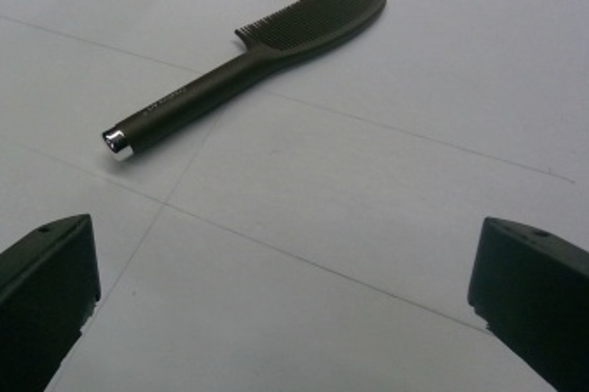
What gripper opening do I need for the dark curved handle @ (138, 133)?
Roughly 17 millimetres.
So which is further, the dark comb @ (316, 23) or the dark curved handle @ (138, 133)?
That's the dark comb.
